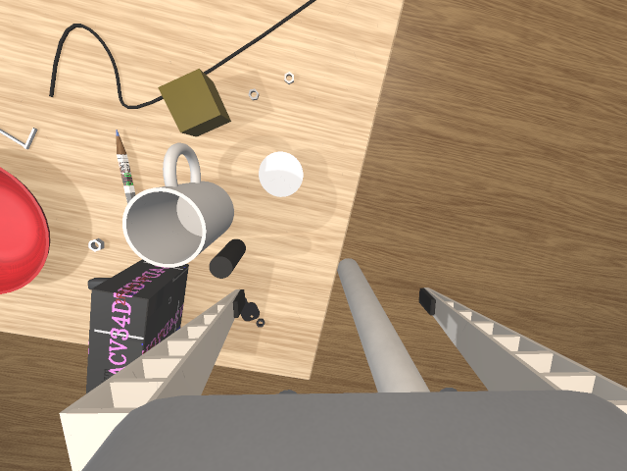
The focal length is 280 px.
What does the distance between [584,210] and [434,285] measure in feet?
2.213

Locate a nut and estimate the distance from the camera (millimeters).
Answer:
[251, 91], 294 millimeters

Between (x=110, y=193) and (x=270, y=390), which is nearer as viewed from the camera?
(x=110, y=193)

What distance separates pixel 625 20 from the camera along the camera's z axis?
1008 mm

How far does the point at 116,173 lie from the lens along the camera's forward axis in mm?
313

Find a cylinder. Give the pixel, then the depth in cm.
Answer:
(227,259), 27.1 cm

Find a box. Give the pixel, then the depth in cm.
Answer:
[132,316], 25.3 cm

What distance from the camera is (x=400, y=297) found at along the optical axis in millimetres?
1229

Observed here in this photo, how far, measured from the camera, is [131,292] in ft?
0.834

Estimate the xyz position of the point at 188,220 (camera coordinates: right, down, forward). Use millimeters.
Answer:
(-142, -17, 324)

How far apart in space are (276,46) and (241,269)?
0.803 feet

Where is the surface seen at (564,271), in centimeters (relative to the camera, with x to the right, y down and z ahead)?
(108.8, 15.5, 123.0)

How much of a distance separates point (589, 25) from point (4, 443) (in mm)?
2982

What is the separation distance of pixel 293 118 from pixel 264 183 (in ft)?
0.258

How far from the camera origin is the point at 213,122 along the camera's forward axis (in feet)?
0.912

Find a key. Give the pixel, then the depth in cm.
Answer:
[250, 311], 35.5 cm

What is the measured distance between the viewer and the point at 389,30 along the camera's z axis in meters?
0.290

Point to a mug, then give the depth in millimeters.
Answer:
[172, 219], 309 millimeters

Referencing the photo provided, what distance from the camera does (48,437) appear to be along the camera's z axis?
4.357ft

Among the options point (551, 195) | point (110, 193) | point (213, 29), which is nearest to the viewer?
point (213, 29)

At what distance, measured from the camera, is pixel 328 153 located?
31.7cm

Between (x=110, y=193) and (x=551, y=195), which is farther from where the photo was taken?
(x=551, y=195)

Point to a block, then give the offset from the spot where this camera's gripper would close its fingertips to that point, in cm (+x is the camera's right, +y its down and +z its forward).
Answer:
[195, 103], offset (-11.9, -15.4, 10.4)
